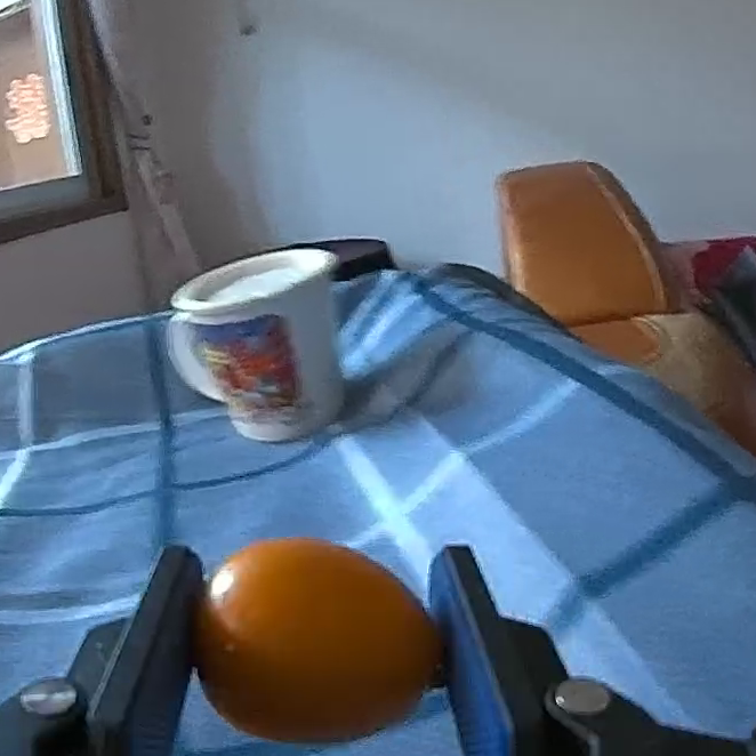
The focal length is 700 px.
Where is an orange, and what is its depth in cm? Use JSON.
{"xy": [315, 649], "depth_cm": 9.7}
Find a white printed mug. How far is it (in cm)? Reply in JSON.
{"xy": [251, 334], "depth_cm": 39.6}
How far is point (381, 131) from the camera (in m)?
2.43
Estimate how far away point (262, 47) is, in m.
2.44
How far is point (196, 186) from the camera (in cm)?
272.7
